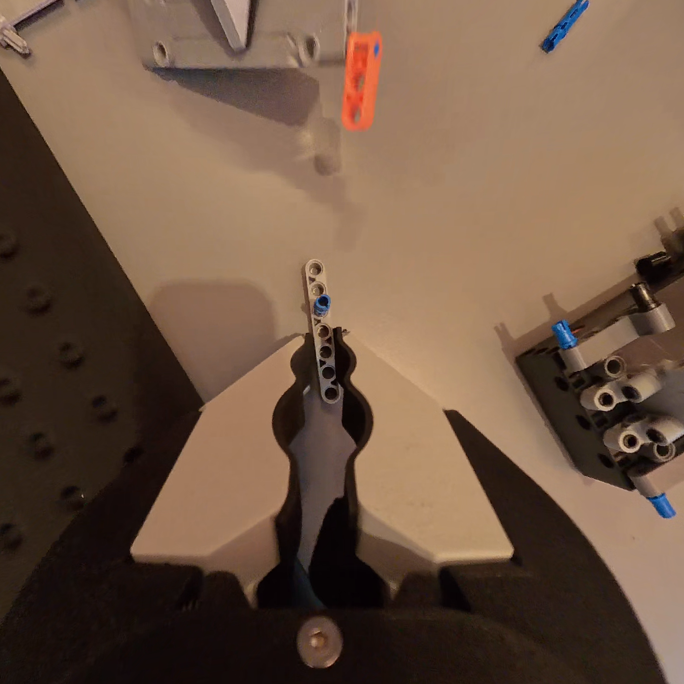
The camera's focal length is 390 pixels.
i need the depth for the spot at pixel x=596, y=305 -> 17.0 centimetres.
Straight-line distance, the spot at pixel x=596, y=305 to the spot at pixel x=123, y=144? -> 20.2 centimetres.
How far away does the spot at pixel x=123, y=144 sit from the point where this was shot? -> 15.5 centimetres.
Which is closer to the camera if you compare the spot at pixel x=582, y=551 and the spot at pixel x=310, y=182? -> The spot at pixel x=582, y=551.
